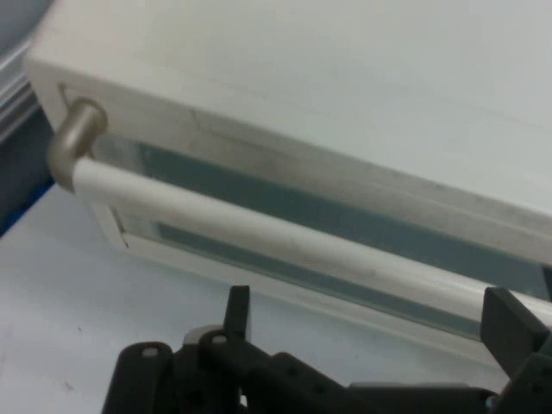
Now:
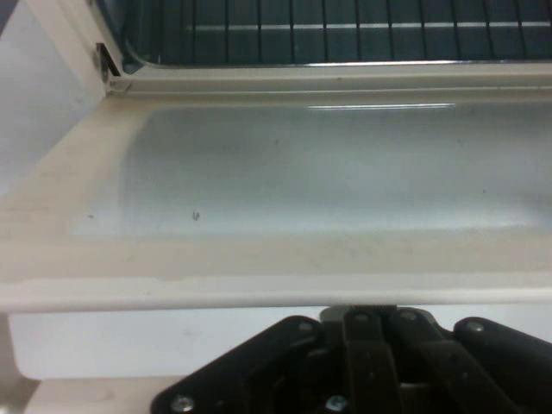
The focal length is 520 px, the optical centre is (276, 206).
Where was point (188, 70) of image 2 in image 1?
[180, 251]
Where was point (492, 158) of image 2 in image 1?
[369, 374]
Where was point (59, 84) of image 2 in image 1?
[93, 222]
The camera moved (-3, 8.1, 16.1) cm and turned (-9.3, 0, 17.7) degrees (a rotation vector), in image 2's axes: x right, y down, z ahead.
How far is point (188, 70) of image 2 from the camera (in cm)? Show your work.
Same point in image 1: (180, 251)
Lens distortion: small
Corrected for the turn = (180, 251) rotated by (9.3, 0, -17.7) degrees = (186, 195)
Shift in y = 195 - 70 = 125 px
Pixels from centre = 195 - 206 = -11 px
Depth = (focal length * move down - pixels from centre * move ahead) / shift = (520 * 8.1 - (-11) * 16.1) / 125 = (4212 - (-177.1)) / 125 = 4389.1 / 125 = 35.1 cm
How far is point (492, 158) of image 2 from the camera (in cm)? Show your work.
Same point in image 1: (369, 374)
Lens distortion: small
Corrected for the turn = (369, 374) rotated by (9.3, 0, -17.7) degrees = (398, 251)
Shift in x = 398 - 492 = -94 px
Pixels from centre = 398 - 276 = 122 px
Depth = (focal length * move right - pixels from centre * move ahead) / shift = (520 * (-3) - 122 * 16.1) / (-94) = (-1560 - 1964.2) / (-94) = -3524.2 / (-94) = 37.5 cm
